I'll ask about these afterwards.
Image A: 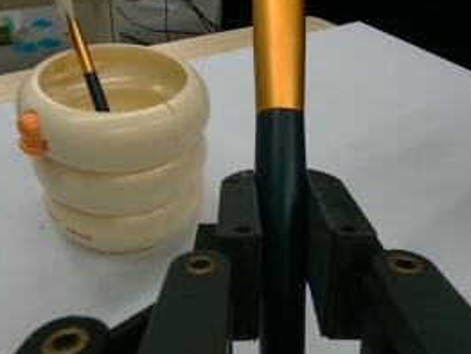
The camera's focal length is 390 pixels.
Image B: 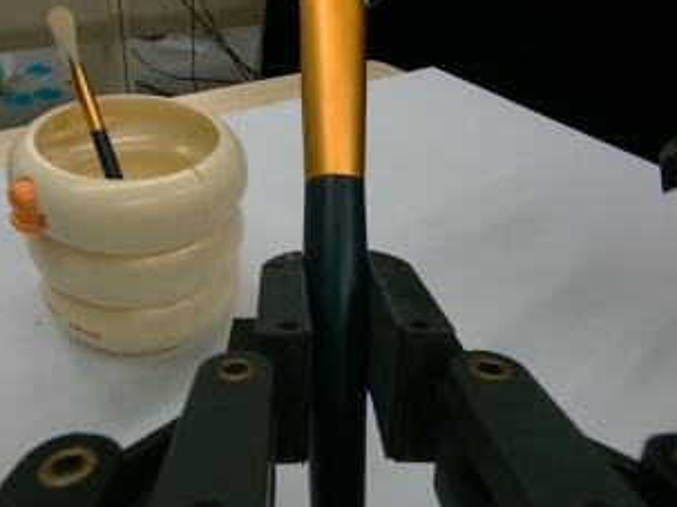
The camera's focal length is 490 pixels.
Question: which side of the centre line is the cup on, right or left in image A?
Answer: Left.

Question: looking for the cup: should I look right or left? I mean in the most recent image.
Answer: Left.

